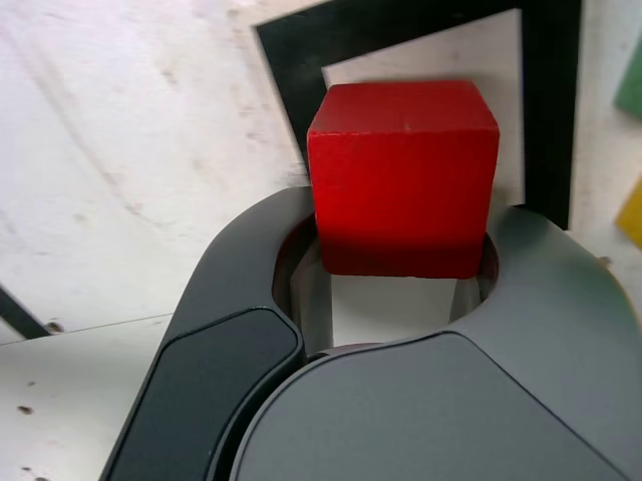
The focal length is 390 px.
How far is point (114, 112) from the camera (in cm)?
14.2
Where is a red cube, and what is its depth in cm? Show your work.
Position in the image: (400, 178)
Endpoints: (310, 179), (493, 179)
Span in pixels = 493 − 310 = 183 px
Real span ≈ 4.0 cm
Distance = focal length × real span ÷ span in pixels = 390 × 4.0 ÷ 183 = 8.5 cm
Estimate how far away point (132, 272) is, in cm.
18.9
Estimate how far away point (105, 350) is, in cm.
22.9
